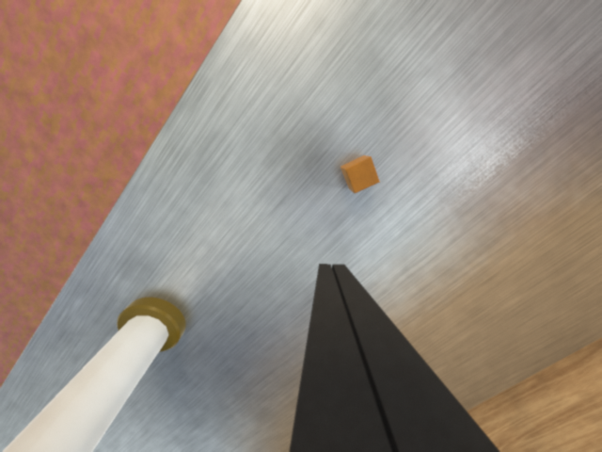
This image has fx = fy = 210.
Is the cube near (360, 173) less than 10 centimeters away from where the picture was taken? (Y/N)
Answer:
N
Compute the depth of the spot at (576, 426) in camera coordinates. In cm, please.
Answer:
32.5 centimeters
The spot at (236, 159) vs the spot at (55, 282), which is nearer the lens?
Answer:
the spot at (236, 159)
